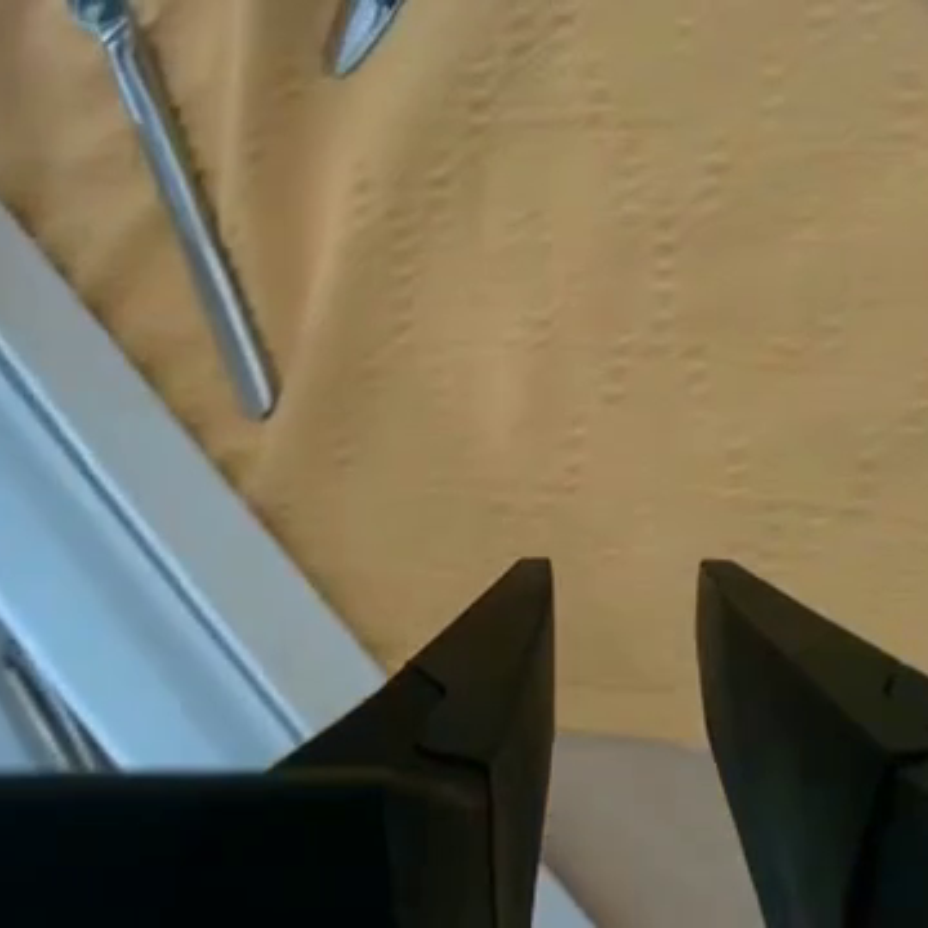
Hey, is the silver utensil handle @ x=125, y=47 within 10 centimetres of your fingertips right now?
Nope
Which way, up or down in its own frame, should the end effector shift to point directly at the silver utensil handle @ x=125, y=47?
Up
